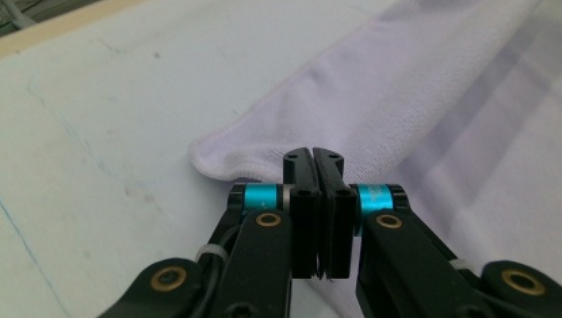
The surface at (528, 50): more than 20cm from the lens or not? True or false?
true

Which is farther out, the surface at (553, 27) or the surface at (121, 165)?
the surface at (553, 27)

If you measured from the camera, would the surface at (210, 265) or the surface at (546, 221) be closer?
the surface at (210, 265)

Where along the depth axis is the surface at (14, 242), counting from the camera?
15.6cm

